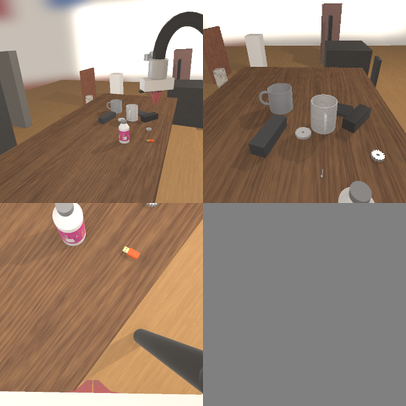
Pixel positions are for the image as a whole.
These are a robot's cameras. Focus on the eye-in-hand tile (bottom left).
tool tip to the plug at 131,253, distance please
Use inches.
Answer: ~13.3 inches.
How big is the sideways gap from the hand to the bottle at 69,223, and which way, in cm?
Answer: 4.2 centimeters to the left.
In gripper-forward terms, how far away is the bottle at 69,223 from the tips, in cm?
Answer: ~19.6 centimeters.
